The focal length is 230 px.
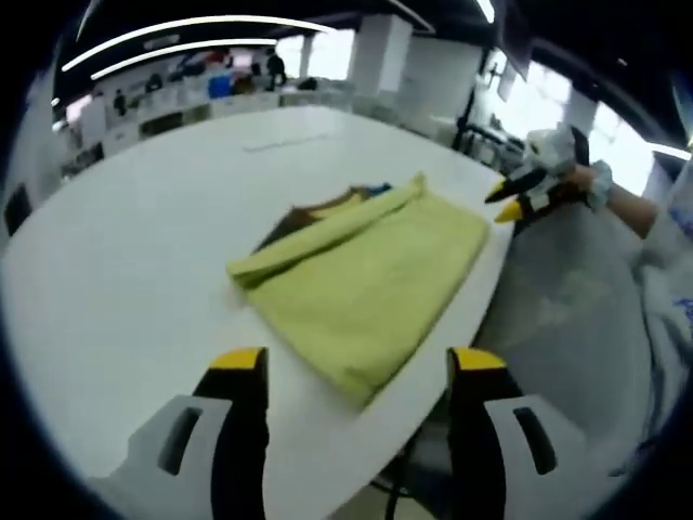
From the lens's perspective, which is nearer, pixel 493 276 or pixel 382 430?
pixel 382 430

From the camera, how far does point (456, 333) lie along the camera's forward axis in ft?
0.68

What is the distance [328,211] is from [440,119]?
239.7 cm

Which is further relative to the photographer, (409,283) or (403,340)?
(409,283)

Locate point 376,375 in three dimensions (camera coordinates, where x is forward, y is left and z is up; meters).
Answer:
(0.163, -0.016, -0.096)

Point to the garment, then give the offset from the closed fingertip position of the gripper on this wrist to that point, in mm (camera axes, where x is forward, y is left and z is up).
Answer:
(364, 276), offset (119, -12, 26)

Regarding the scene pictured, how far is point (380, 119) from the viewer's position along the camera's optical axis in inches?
120.74

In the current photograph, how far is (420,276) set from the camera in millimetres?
257

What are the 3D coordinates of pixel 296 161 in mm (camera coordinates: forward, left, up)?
(450, 126, 195)

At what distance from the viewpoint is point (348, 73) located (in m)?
3.54

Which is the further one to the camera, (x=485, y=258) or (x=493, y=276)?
(x=485, y=258)

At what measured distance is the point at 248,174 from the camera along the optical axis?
0.38 m

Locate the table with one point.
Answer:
(141, 249)

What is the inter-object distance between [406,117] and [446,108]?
0.92m

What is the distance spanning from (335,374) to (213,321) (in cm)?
11.7

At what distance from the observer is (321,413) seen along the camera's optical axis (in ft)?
0.45

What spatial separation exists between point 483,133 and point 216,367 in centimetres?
108.6

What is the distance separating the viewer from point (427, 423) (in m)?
0.14

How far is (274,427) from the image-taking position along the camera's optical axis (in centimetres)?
12.2
